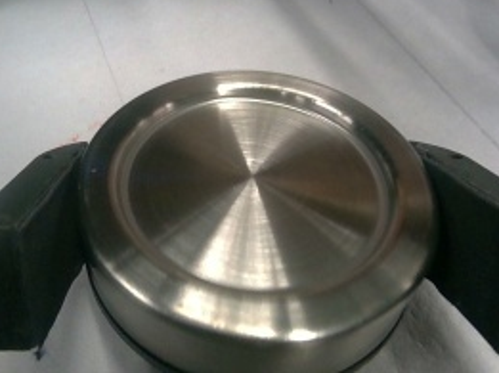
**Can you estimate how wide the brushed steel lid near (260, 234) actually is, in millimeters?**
61mm

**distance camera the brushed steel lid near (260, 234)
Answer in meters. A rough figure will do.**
0.07m

